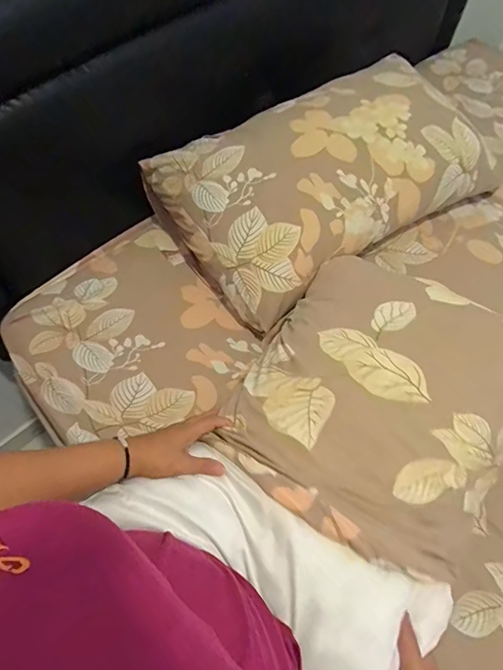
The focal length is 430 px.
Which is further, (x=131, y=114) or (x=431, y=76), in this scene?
(x=431, y=76)

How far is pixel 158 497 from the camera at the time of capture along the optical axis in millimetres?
474

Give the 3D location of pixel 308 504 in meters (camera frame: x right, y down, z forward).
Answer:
(0.059, 0.177, 0.449)

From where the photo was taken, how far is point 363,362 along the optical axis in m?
0.58

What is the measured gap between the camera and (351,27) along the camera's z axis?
1063mm

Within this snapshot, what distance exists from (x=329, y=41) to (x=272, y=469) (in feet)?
3.46

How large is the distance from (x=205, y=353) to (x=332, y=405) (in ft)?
1.00

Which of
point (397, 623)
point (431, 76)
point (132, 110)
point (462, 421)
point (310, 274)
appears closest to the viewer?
point (397, 623)

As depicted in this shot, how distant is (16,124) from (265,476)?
650 mm

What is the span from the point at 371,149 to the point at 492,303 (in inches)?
14.67

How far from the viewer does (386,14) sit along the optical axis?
108.1cm

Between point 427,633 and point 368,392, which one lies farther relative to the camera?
point 368,392

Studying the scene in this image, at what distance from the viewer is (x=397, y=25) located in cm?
112.1

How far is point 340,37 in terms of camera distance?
1.07 m

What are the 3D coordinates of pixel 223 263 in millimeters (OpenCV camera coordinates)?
(-50, -128, 775)

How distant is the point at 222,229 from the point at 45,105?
0.34m

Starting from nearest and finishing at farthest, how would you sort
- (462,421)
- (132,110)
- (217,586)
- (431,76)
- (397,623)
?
(217,586)
(397,623)
(462,421)
(132,110)
(431,76)

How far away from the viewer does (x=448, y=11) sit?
1168 mm

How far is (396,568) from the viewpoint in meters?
0.43

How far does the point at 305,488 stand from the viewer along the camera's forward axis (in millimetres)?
461

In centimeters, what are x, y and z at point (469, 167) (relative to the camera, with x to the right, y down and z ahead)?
(42.4, -32.6, 85.5)

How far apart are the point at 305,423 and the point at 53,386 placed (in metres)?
0.46

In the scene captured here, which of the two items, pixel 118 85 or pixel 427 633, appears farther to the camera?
pixel 118 85
